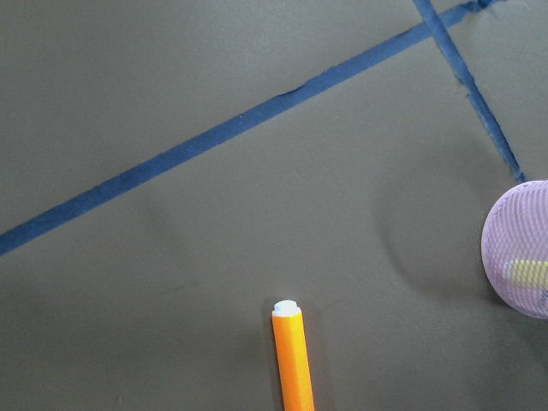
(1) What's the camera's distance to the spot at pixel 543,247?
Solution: About 0.201 m from the camera.
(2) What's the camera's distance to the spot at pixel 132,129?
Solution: About 0.216 m from the camera.
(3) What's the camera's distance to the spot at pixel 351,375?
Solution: About 0.220 m from the camera.
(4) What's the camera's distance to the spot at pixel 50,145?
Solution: About 0.210 m from the camera.
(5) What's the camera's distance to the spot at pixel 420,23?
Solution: About 0.241 m from the camera.
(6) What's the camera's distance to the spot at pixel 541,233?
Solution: About 0.203 m from the camera.
